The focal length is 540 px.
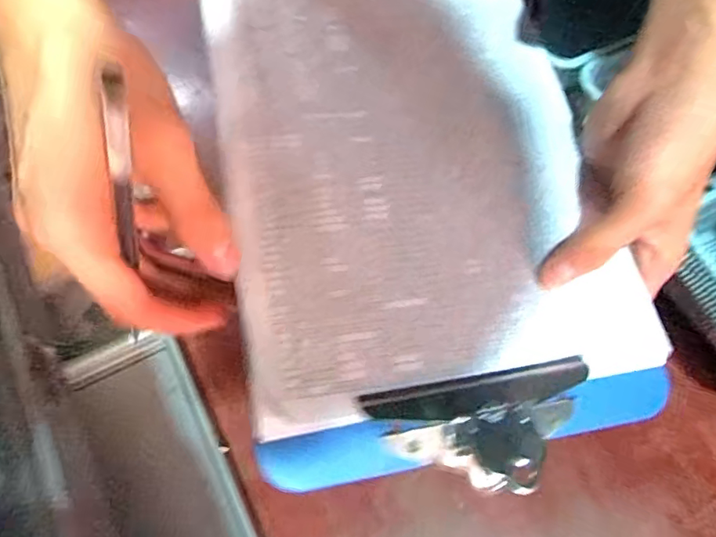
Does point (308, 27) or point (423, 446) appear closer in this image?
point (423, 446)

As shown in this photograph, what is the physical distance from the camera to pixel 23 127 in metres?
0.21

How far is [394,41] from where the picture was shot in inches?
13.83

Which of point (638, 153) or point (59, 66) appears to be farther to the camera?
point (638, 153)

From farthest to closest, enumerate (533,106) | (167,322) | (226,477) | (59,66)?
(226,477) > (533,106) > (167,322) > (59,66)

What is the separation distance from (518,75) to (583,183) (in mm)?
87

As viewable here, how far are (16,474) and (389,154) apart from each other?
26.5 centimetres

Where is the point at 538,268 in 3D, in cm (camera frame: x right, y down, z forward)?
(9.8, 0.0, 28.9)

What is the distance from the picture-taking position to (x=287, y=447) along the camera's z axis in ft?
0.78

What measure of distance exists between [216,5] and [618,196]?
0.26 meters

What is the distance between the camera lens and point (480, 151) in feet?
1.04

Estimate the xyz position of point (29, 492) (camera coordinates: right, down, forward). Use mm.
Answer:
(-173, 118, 289)

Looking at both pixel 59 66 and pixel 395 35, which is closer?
pixel 59 66

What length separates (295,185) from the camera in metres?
0.29

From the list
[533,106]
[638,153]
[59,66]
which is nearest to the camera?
[59,66]

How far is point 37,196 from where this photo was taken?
0.21 m

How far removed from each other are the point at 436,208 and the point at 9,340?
263 mm

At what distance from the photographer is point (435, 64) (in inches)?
13.71

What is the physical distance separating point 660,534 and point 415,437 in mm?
826

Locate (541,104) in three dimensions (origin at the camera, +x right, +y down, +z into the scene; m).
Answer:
(0.115, -0.102, 0.336)

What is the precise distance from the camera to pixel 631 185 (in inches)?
10.59

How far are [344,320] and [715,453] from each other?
2.750 ft

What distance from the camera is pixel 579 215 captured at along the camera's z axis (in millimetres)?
301
